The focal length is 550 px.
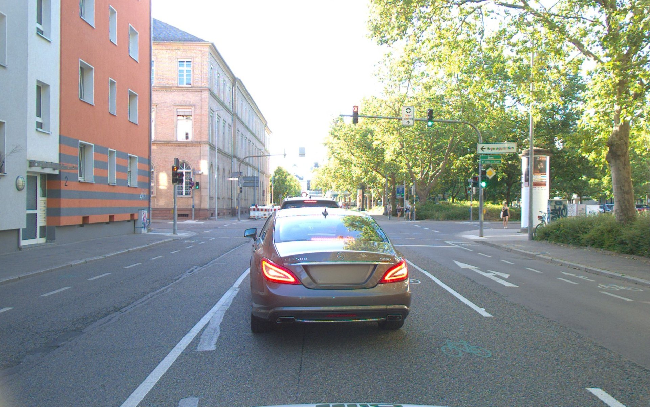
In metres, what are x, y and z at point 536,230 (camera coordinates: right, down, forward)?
(8.59, 1.21, 22.77)

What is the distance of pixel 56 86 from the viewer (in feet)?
57.5

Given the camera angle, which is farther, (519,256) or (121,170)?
(121,170)

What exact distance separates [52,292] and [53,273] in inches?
123

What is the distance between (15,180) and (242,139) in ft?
157

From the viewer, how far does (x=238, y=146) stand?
5927 cm

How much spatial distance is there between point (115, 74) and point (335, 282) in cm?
1986

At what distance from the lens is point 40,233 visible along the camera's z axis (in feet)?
56.9

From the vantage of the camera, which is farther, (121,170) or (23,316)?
(121,170)

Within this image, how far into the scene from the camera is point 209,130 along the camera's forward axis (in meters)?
44.4

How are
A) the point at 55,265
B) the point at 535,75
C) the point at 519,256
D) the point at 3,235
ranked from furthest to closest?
the point at 535,75 > the point at 519,256 > the point at 3,235 > the point at 55,265

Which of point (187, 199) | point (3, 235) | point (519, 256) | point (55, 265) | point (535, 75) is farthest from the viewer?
point (187, 199)

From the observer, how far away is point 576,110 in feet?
55.9

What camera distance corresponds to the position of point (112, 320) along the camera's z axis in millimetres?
7397

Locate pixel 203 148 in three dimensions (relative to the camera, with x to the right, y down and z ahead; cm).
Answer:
(-1023, -402, 4412)

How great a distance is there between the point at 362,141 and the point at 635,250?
5099cm

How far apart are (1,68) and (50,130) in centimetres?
310

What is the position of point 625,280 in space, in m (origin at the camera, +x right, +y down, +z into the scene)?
(6.46, 1.68, 11.96)

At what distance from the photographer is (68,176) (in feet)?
59.7

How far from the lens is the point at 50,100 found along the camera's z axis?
17.3 meters

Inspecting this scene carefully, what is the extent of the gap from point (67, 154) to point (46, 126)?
4.27 ft

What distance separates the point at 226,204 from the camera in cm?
5364

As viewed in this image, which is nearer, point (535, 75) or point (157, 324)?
point (157, 324)
